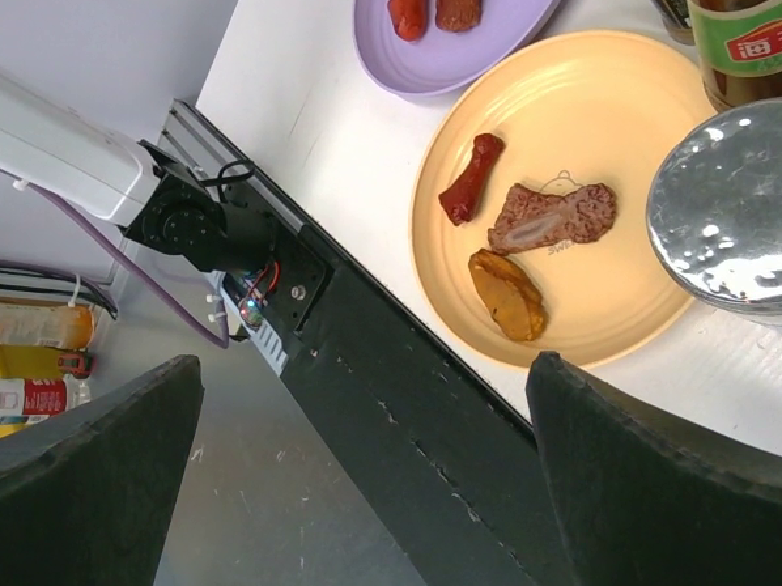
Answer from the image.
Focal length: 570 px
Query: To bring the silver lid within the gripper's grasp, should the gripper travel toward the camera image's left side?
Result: No.
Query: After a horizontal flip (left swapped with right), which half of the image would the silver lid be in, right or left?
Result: Left.
